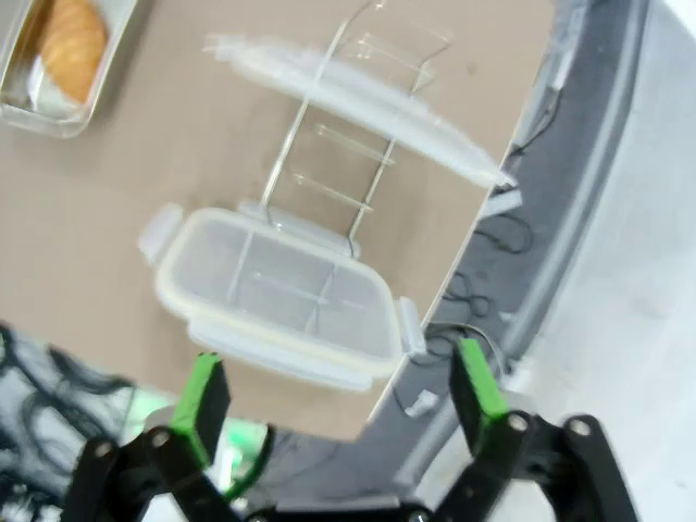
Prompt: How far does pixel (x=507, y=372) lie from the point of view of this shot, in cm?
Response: 154.2

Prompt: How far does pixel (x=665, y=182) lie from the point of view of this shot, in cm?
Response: 106.8

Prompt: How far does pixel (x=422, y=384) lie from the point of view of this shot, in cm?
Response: 159.5

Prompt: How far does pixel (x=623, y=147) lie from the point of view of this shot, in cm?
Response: 130.0

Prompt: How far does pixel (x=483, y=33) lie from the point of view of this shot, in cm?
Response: 34.3

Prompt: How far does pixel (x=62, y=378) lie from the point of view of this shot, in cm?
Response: 52.3

